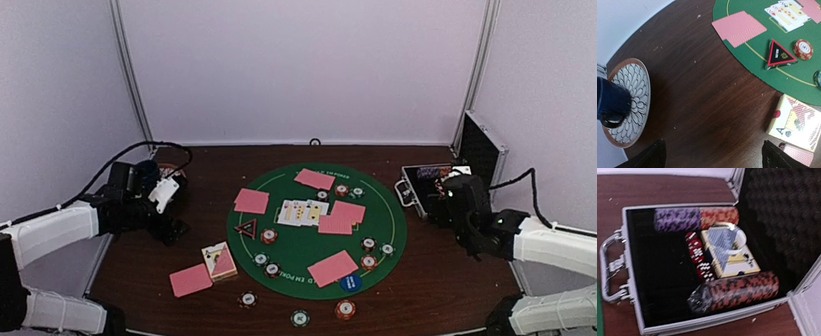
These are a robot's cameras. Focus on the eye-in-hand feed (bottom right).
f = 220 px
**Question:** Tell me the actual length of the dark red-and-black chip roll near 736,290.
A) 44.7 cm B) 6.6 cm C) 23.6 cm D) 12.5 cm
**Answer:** D

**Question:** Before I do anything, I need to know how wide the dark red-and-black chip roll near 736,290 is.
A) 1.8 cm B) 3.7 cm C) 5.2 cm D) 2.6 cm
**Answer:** B

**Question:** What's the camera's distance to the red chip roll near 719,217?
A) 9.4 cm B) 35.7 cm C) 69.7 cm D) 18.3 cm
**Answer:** B

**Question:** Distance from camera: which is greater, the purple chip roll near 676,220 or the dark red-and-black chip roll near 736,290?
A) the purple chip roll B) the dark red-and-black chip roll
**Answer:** A

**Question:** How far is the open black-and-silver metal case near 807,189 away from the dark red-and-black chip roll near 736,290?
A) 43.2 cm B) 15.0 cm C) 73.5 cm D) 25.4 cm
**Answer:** B

